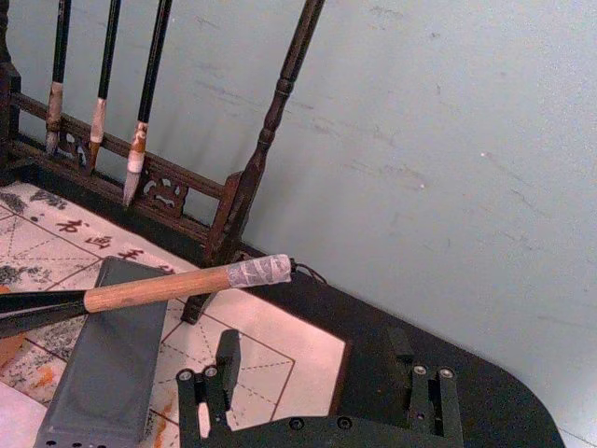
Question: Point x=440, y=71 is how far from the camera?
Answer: 34cm.

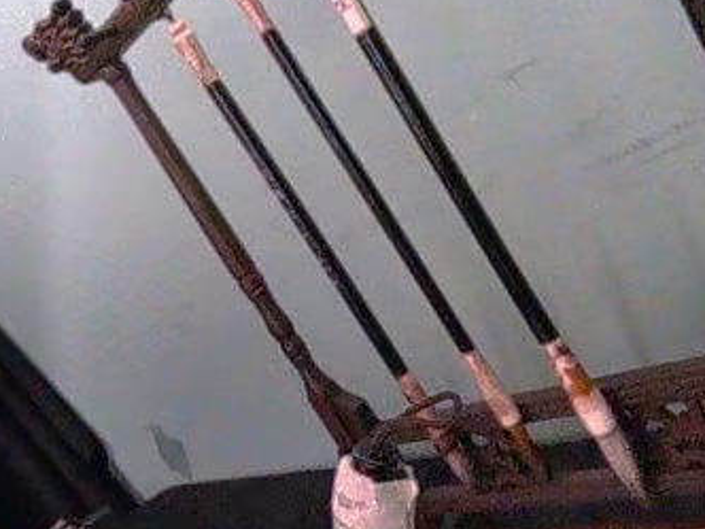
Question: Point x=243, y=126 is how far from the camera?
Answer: 36cm.

